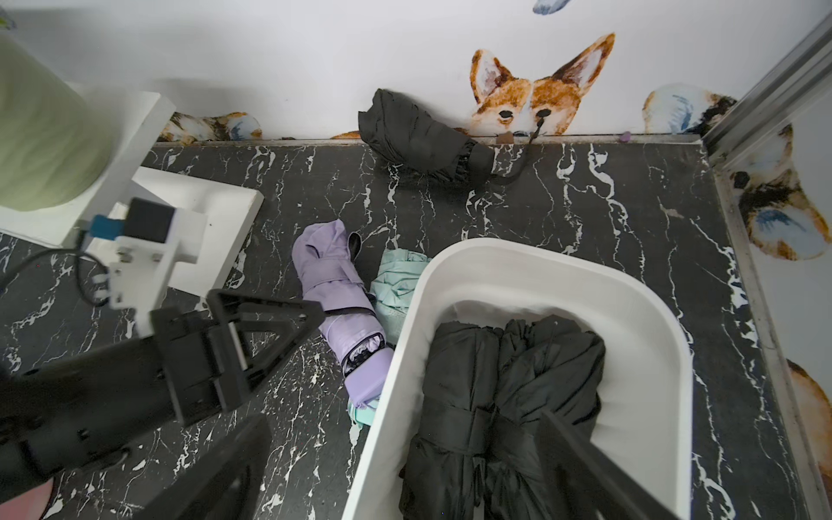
**Looking through the wrist camera, do I go up or down to face the black umbrella seen at x=446, y=463 head-on?**
Camera frame says down.

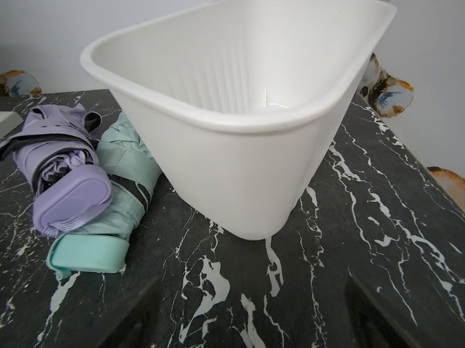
**Looking through the wrist camera, do I go up or down to face the white oblong plastic storage box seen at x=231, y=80 head-on?**
Camera frame says up.

